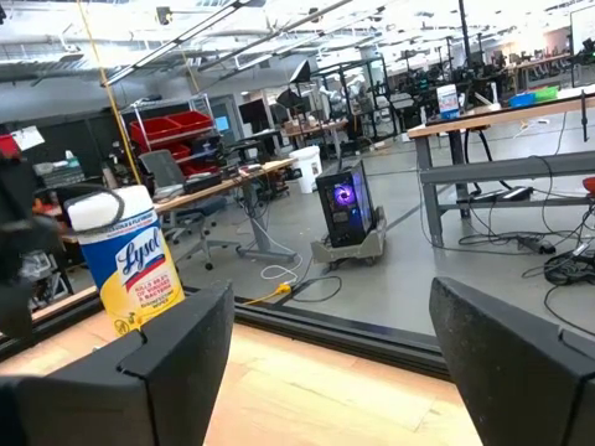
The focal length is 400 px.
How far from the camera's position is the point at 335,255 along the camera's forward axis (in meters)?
2.639

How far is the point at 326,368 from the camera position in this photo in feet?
1.338

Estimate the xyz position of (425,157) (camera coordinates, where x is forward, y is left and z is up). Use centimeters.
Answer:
(234.2, -73.9, 37.5)

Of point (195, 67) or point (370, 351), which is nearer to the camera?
point (370, 351)

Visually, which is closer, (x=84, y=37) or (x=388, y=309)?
(x=388, y=309)

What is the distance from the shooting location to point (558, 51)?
159.78 inches

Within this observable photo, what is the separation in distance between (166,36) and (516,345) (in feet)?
16.841

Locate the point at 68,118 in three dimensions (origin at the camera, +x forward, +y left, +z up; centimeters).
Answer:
(426.2, 244.2, 111.7)

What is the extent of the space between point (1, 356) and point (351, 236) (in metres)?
2.148

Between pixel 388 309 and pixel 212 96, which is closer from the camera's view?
pixel 388 309

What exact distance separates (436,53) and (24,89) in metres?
4.588

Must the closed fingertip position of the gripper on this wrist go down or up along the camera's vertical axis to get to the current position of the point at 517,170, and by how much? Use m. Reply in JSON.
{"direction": "up", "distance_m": 0.293}

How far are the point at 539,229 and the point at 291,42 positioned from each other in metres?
3.587

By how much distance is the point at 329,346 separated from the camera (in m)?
0.443

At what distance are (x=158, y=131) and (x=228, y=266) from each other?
2.239 meters

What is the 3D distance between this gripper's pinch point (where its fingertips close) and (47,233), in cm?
42.5

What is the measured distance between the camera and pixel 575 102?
61.17 inches

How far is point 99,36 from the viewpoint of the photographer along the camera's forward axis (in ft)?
13.856

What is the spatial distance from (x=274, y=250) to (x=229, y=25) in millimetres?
3032

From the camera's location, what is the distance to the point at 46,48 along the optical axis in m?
4.117

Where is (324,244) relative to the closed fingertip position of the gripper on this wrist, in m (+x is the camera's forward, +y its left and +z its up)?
(2.576, -0.166, -0.125)

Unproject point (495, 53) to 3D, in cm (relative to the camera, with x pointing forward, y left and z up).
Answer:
(426.2, -207.7, 177.9)

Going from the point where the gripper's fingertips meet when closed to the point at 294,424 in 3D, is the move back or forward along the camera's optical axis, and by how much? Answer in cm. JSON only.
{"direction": "forward", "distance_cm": 23.4}

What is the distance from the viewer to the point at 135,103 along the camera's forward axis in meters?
4.552

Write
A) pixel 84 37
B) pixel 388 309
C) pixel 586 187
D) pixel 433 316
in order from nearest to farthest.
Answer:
pixel 433 316
pixel 388 309
pixel 586 187
pixel 84 37

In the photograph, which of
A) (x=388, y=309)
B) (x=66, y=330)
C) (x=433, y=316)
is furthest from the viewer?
(x=388, y=309)

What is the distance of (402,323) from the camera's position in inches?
74.45
